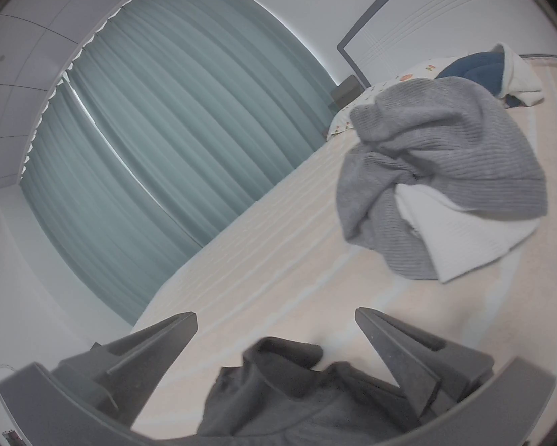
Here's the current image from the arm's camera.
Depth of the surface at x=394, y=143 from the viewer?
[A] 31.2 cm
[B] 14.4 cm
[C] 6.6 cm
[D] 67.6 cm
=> [B]
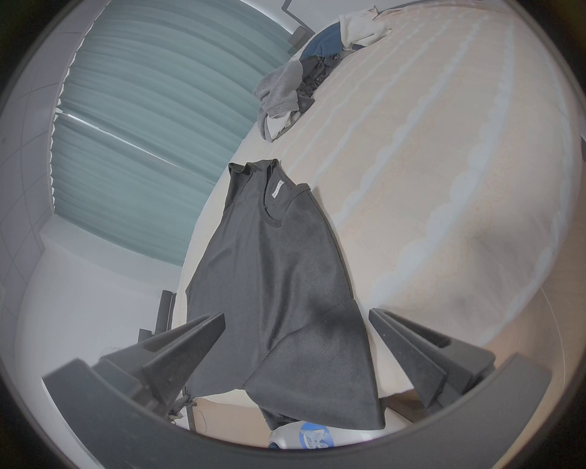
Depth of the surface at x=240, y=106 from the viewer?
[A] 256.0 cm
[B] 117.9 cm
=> [B]
